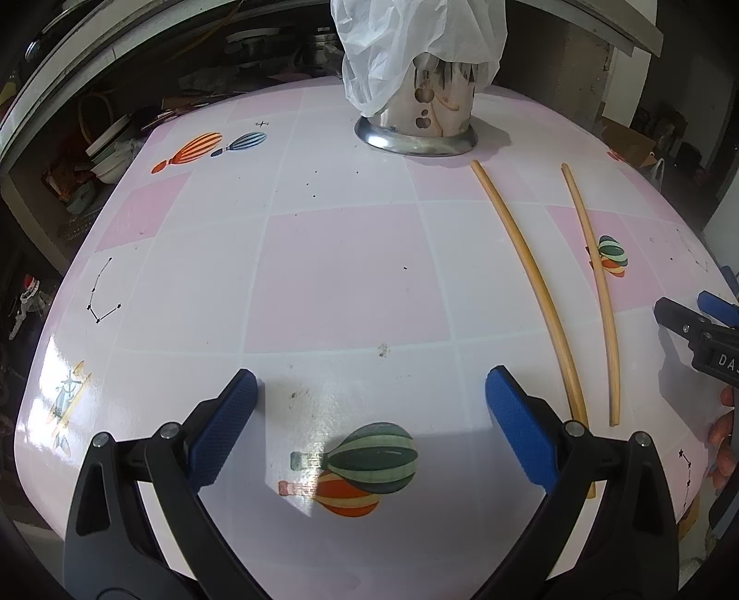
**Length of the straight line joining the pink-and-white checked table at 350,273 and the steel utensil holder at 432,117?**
15.1 centimetres.

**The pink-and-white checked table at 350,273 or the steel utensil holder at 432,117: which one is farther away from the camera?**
The steel utensil holder.

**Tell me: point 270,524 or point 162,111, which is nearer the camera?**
Point 270,524.

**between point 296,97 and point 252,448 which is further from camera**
Point 296,97.

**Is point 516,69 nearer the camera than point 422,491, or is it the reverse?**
Point 422,491.

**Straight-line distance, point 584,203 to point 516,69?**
50.2 centimetres.

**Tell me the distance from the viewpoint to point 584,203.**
18.9 centimetres.

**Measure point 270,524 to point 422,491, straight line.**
6.3 centimetres.

